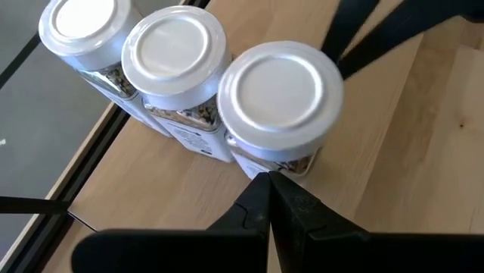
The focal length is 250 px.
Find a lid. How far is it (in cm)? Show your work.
Location: (280, 101)
Edges: (225, 72), (331, 125)
Size in the image = sqrt((331 - 225)^2 + (125 - 72)^2) = 119 px
Real size: about 4.2 cm
Distance = focal length * real size / size in the image = 250 * 4.2 / 119 = 8.8 cm
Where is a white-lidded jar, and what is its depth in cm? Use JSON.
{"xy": [177, 57], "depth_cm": 9.7}
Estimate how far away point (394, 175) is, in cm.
21.8
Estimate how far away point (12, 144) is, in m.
1.213
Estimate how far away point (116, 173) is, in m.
0.197
